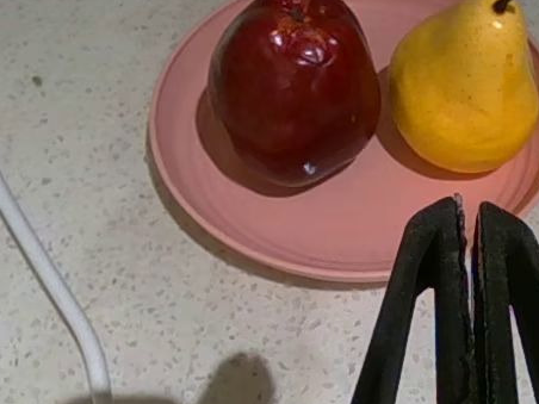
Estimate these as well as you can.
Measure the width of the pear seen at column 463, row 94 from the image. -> approx. 6.2 cm
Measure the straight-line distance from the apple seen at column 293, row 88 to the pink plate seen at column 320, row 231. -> approx. 6.5 cm
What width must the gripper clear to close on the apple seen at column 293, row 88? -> approx. 6.9 cm
